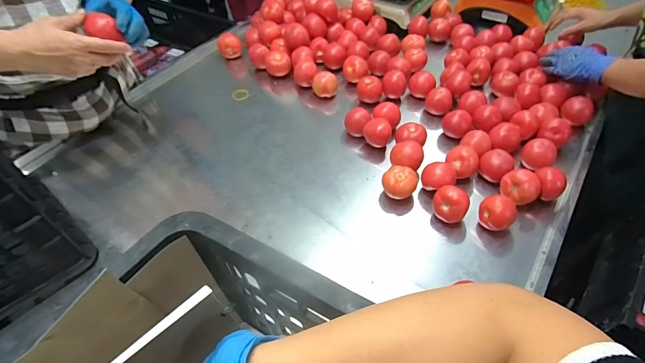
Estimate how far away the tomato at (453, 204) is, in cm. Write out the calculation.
Endpoints: (451, 185), (451, 224)
Actual span: about 7.7 cm
Apparent span = 224 - 185 = 39 px
Focal length: about 340 px
Distance from the camera = focal length * actual span / apparent span = 340 * 7.7 / 39 = 67.1 cm
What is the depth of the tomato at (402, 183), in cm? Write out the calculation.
Endpoints: (381, 182), (418, 182)
Actual span: about 7.6 cm
Apparent span = 418 - 381 = 37 px
Distance from the camera = focal length * actual span / apparent span = 340 * 7.6 / 37 = 69.8 cm
